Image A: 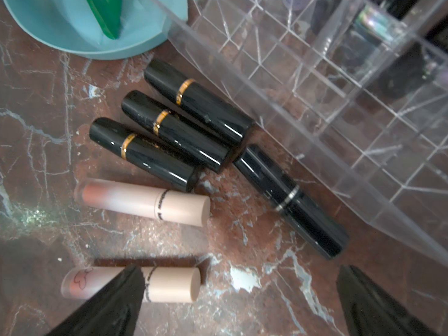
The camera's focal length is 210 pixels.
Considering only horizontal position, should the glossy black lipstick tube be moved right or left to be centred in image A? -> Left
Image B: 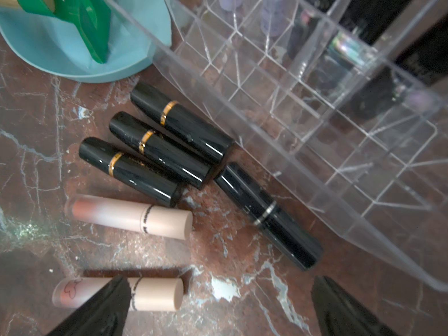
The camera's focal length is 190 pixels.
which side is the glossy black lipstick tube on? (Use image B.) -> Right
